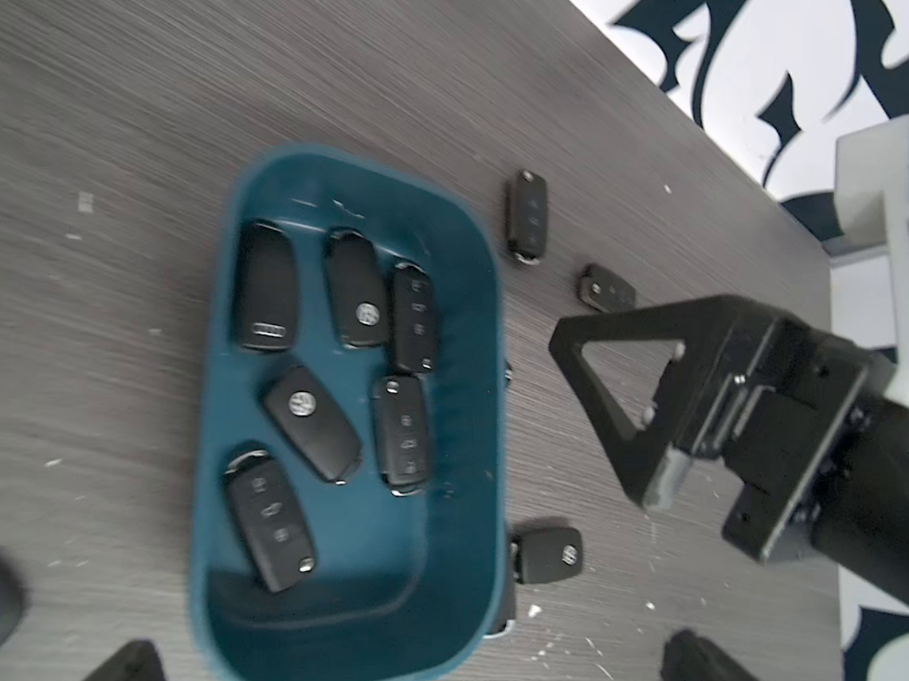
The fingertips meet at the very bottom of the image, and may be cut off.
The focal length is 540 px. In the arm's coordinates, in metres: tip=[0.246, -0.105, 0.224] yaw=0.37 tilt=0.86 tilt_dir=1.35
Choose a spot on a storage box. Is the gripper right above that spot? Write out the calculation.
Storage box: at (339, 658)
Where the gripper would land: (177, 557)
Gap right in the picture ≈ 0.072 m
Gap up in the picture ≈ -0.045 m
Picture right, in the arm's axes = (cos(yaw), sin(yaw)) = (cos(0.37), sin(0.37)) = (0.932, 0.362)
Picture up, in the arm's axes = (-sin(yaw), cos(yaw)) = (-0.362, 0.932)
Move = gap right × picture right + gap up × picture up = 0.072 × (0.932, 0.362) + (-0.045) × (-0.362, 0.932) = (0.083, -0.016) m
Goal = tip + move = (0.246, -0.105) + (0.083, -0.016) = (0.329, -0.121) m
Length of the move = √(0.083² + (-0.016)²) = 0.085 m
Lined up (within 0.02 m)? 0.085 ≥ 0.02, so no
